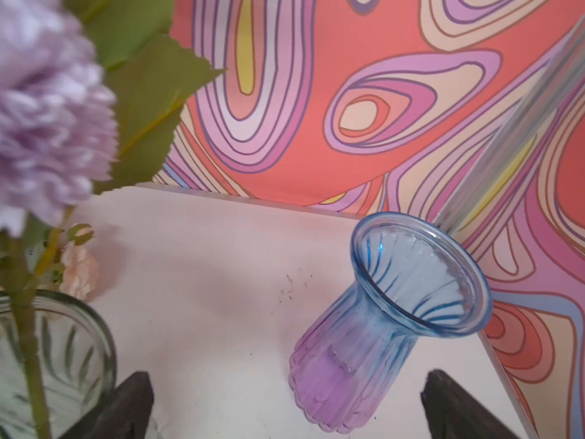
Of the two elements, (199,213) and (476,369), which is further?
(199,213)

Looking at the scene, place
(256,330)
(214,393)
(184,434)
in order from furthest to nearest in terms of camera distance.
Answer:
(256,330), (214,393), (184,434)

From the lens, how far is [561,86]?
0.434 m

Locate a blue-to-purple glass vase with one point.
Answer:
(381,336)

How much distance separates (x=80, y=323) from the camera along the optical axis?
0.136 metres

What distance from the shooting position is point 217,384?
1.046 ft

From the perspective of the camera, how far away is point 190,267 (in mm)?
417

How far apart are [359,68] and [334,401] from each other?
0.426 metres

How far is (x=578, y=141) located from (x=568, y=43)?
0.133 m

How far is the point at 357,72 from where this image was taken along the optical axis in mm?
447

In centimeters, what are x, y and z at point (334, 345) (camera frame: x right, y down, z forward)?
(3.8, 10.9, 25.9)

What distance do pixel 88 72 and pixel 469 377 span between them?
50.1 centimetres

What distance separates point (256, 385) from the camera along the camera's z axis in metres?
0.327

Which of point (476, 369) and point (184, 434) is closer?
point (184, 434)

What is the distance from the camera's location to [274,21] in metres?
0.402

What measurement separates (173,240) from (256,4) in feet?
1.117

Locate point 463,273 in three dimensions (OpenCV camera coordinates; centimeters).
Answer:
(12.9, 3.9, 21.7)

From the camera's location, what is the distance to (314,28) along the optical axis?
0.410 metres
